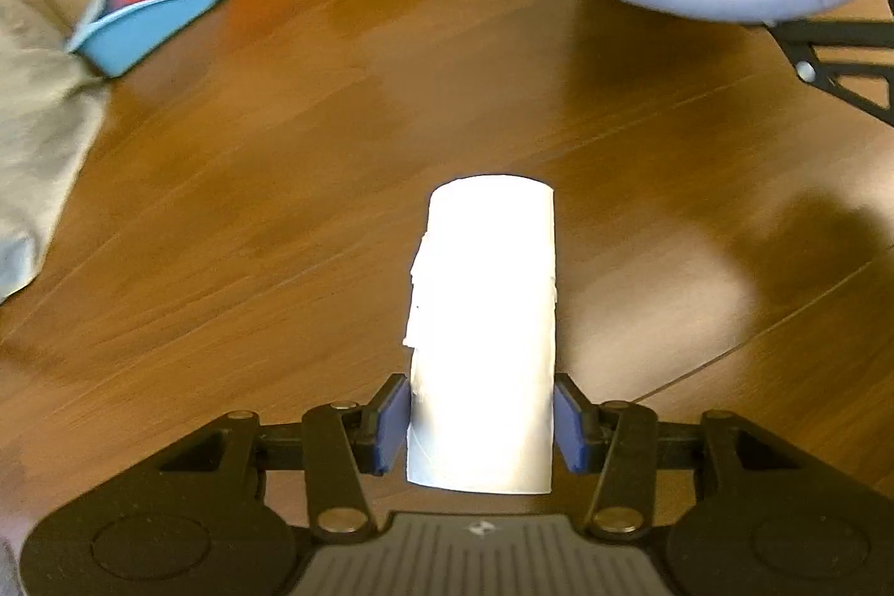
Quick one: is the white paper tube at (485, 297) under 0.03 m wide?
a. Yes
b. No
b
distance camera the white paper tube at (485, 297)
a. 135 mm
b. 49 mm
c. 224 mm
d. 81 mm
a
